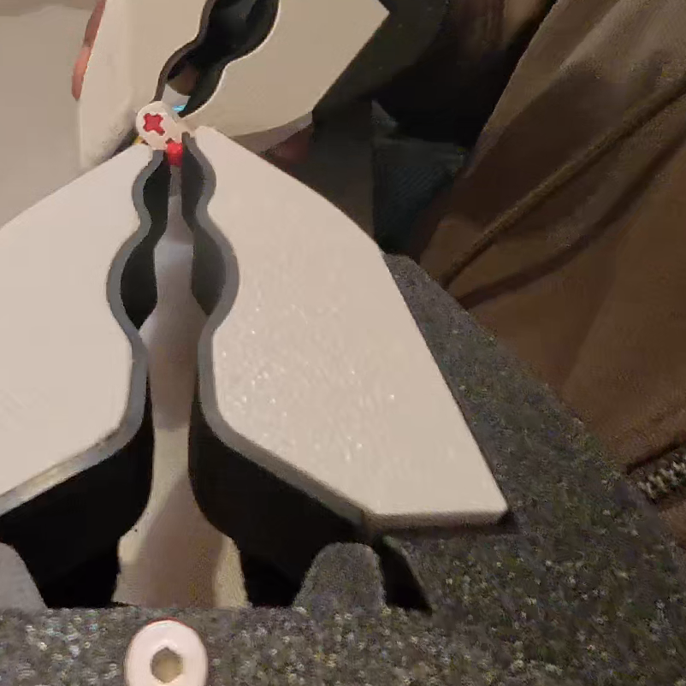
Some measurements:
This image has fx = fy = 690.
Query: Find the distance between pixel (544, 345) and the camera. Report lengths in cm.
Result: 19.5 cm
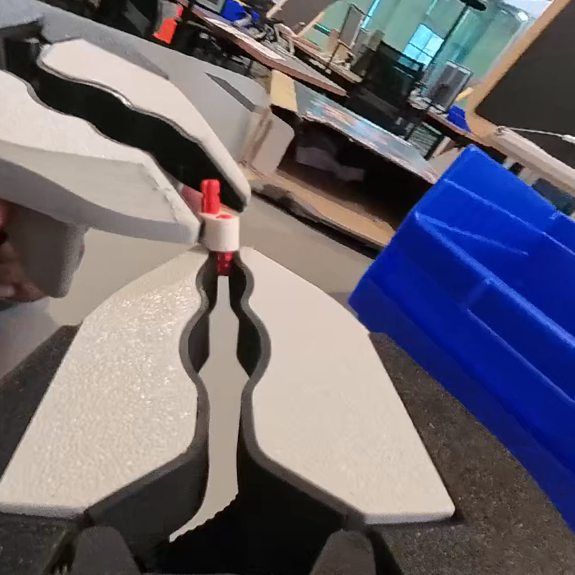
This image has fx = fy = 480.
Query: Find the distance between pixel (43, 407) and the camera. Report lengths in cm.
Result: 7.3 cm
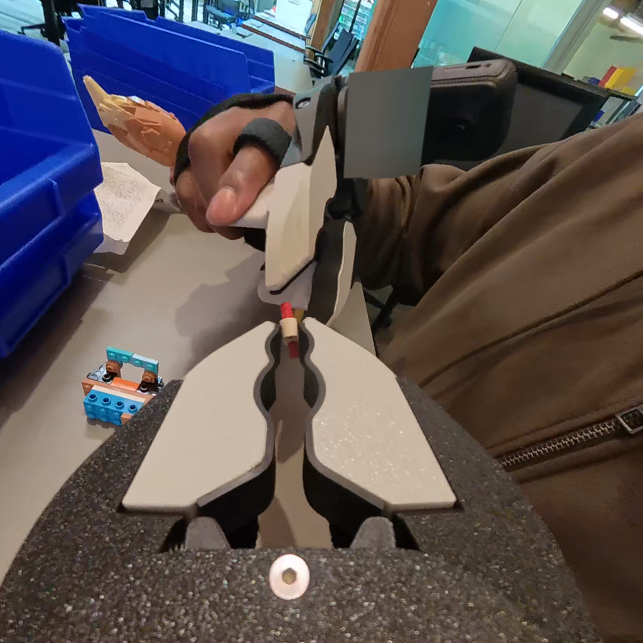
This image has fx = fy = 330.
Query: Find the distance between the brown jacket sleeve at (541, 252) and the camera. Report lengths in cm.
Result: 27.9 cm
